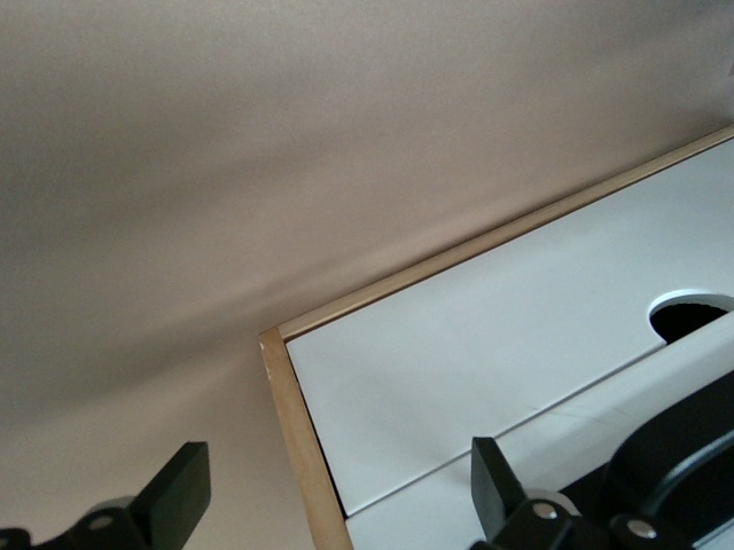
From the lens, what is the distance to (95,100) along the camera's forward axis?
16.0 cm

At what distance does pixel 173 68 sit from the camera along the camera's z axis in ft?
0.538

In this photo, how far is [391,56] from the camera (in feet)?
0.629

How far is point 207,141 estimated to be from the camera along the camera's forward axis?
180 mm

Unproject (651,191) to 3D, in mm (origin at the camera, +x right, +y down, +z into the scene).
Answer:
(160, -50, 250)

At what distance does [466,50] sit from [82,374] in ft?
0.772

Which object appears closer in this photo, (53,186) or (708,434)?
(708,434)

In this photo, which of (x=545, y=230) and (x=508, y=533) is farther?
(x=545, y=230)

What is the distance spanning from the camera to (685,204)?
9.21 inches

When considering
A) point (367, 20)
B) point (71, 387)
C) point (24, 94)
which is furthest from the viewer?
point (71, 387)

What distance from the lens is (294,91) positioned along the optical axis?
0.184m

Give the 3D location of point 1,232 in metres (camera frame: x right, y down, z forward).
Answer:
(-0.141, -0.018, 0.169)

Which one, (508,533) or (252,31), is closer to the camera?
(508,533)

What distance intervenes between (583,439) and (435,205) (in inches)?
5.33

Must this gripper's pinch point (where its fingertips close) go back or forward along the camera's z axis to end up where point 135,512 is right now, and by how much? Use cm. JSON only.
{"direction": "back", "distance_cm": 5.1}

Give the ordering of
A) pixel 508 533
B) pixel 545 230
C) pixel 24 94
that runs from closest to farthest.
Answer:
pixel 508 533 → pixel 24 94 → pixel 545 230

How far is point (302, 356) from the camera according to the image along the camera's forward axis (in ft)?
0.700

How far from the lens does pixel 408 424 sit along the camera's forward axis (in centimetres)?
16.9

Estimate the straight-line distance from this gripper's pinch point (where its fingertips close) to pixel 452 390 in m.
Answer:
0.048

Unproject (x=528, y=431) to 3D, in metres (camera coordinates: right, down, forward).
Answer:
(0.055, 0.053, 0.154)

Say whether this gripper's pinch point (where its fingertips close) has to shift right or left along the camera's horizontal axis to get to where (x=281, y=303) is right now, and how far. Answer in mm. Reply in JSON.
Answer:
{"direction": "left", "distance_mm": 36}

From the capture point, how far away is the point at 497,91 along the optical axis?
219 mm

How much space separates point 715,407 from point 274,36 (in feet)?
0.620

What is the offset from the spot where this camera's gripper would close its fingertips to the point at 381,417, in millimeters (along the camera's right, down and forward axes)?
(15, -8, 10)

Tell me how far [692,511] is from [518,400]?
0.059m

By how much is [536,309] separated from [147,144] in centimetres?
17.8

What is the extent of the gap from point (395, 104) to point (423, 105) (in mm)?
15
